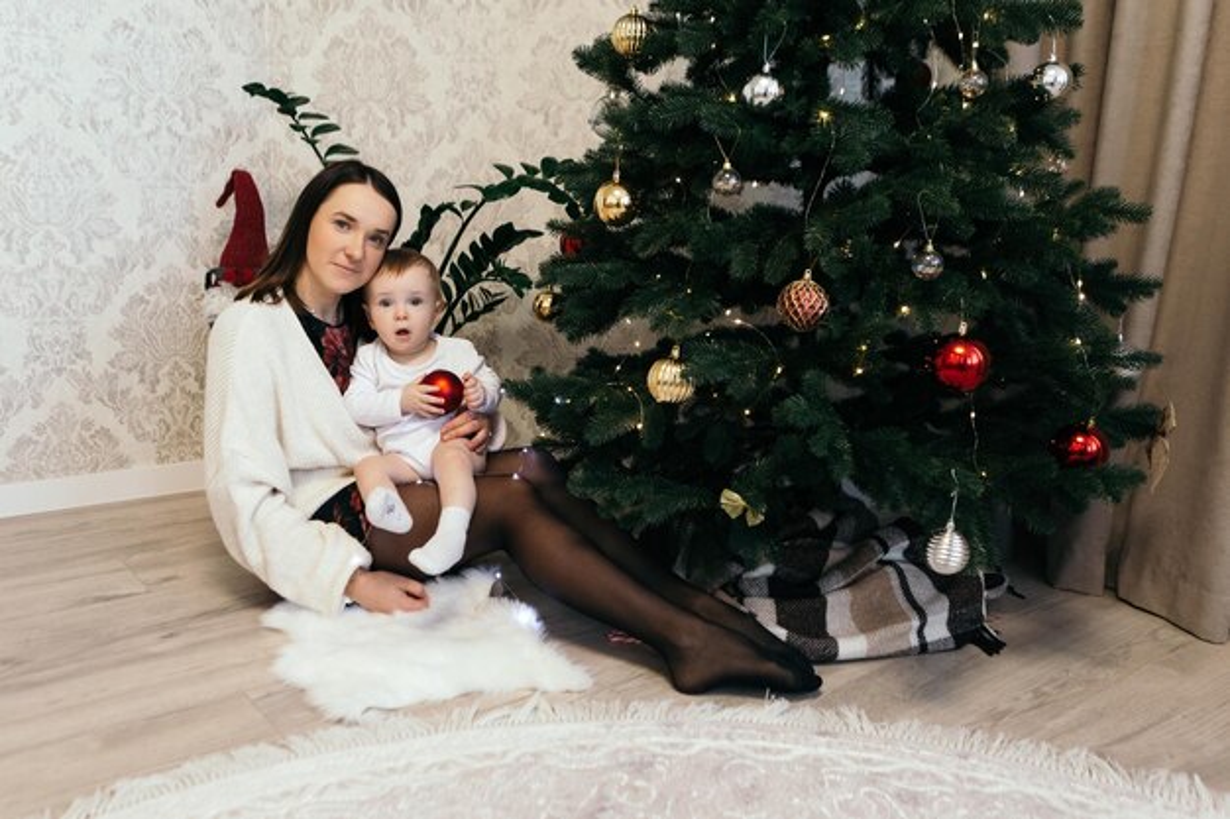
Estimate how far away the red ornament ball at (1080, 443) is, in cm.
166.1
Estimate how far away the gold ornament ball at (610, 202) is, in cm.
172.6
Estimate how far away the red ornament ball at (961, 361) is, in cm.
155.8
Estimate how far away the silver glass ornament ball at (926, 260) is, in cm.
157.5
